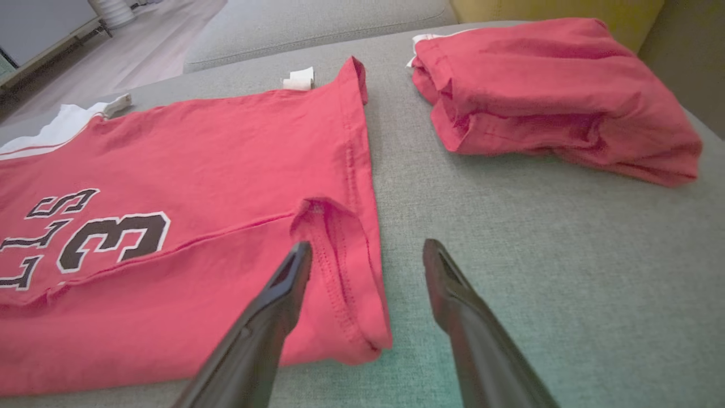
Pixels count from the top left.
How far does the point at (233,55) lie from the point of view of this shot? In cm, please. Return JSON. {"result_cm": 51.1}
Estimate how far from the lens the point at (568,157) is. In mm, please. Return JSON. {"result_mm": 172}
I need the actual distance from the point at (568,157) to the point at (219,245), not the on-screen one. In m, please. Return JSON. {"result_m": 0.220}
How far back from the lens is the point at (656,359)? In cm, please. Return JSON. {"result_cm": 11.5}
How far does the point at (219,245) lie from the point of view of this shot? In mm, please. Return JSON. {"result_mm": 163}
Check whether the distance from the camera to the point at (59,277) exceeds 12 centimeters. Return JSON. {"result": true}
